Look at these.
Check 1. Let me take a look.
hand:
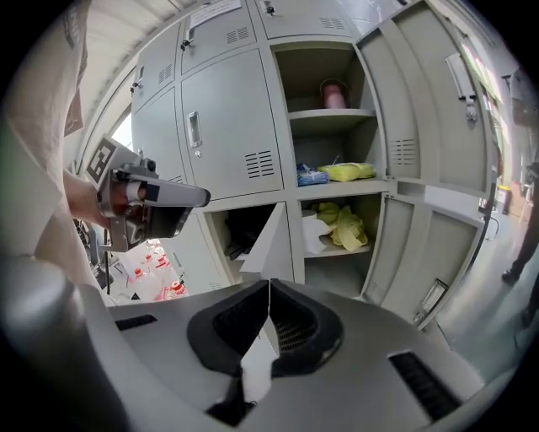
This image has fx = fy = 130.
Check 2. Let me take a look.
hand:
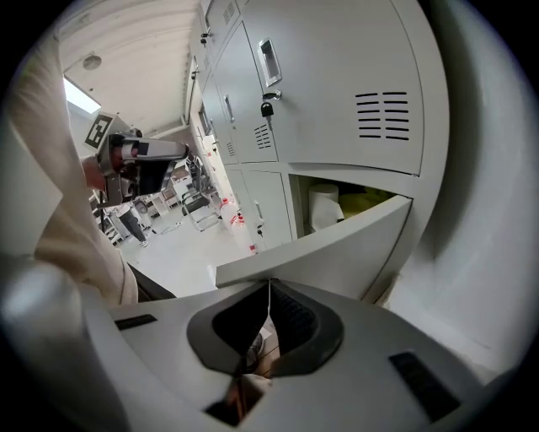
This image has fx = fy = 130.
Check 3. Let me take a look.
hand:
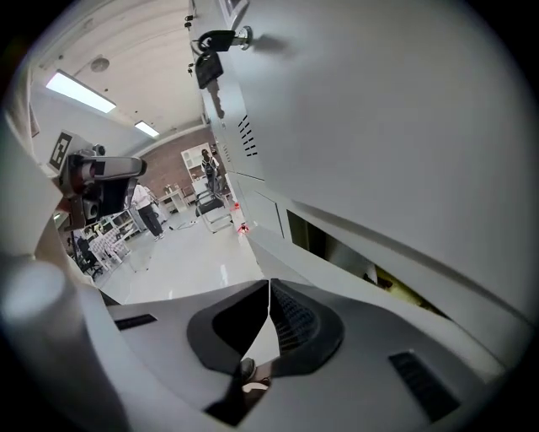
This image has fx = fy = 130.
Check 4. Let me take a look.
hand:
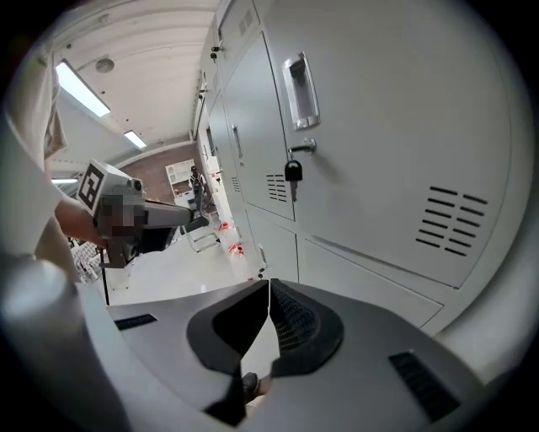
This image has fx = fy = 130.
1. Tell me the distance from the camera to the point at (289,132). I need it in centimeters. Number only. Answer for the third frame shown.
8.1
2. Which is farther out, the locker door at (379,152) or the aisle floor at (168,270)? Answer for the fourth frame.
aisle floor
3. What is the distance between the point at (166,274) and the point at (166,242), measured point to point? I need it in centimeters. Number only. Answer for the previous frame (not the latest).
103.6
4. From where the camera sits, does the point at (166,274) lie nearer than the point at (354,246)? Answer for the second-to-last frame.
no
